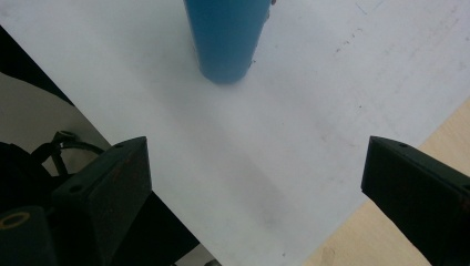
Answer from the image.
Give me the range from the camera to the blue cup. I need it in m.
0.117
